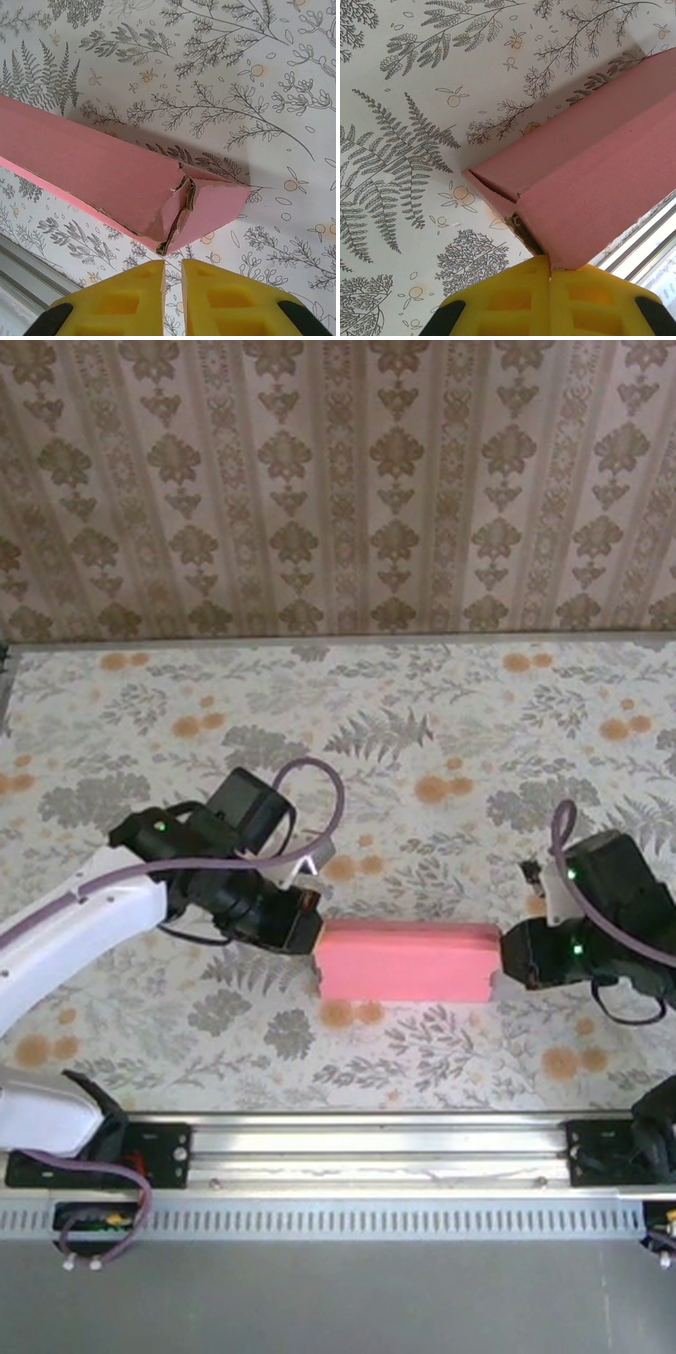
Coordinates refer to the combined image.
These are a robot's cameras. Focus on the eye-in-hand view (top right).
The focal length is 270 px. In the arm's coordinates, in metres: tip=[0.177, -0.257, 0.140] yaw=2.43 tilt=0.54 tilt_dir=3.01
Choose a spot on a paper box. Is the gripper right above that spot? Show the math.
Paper box: pixel (634, 140)
Spot straight below the gripper: (472, 190)
Offset right in the image ≈ 0.036 m
Offset up in the image ≈ 0.042 m
Image right, in the arm's axes = (cos(yaw), sin(yaw)) = (cos(2.43), sin(2.43)) = (-0.757, 0.653)
Image up, in the arm's axes = (-sin(yaw), cos(yaw)) = (-0.653, -0.757)
Move = offset right × image right + offset up × image up = 0.036 × (-0.757, 0.653) + 0.042 × (-0.653, -0.757) = (-0.055, -0.008) m
Goal = tip + move = (0.177, -0.257) + (-0.055, -0.008) = (0.122, -0.265) m
Distance to move = √((-0.055)² + (-0.008)²) = 0.056 m
Lined up (within 0.02 m)? 0.056 ≥ 0.02, so no
